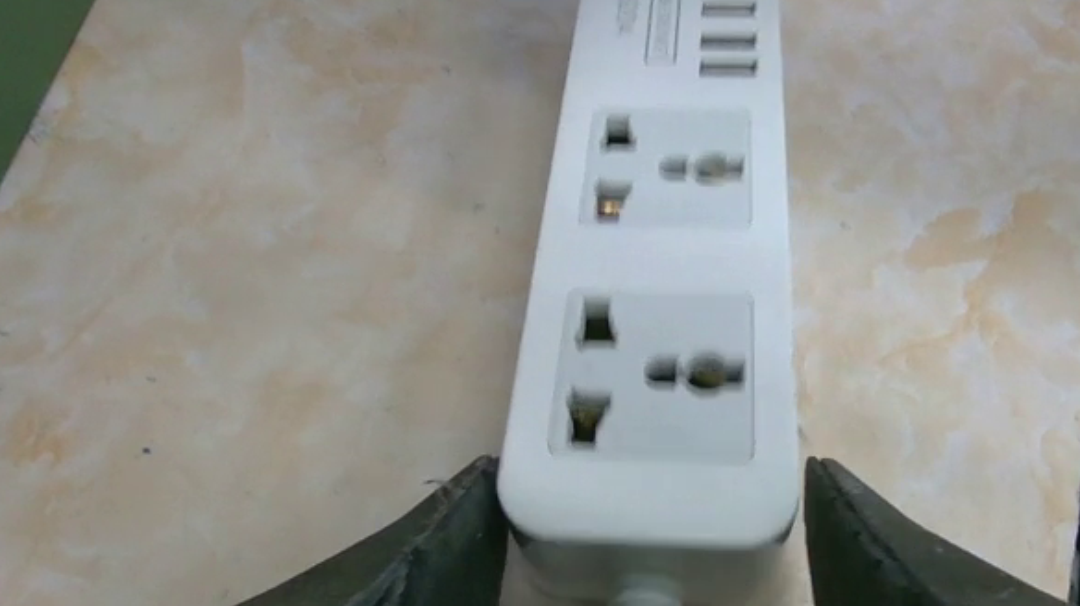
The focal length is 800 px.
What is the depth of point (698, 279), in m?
0.149
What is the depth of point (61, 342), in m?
0.170
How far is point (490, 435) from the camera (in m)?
0.170
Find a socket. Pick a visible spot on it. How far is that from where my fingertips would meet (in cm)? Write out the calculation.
Where the fingertips would meet: pixel (654, 475), depth ≈ 14.9 cm
Socket: pixel (650, 403), depth ≈ 13.5 cm
Forward = object depth − fingertip depth = 13.5 − 14.9 = -1.4 cm
Right of the fingertips ≈ -0.1 cm
Down from the fingertips ≈ -1.4 cm
Distance = √(forward² + right² + down²) = √((-1.4)² + (-0.1)² + (-1.4)²) = 2.0 cm
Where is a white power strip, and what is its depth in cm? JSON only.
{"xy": [650, 455], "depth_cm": 13.0}
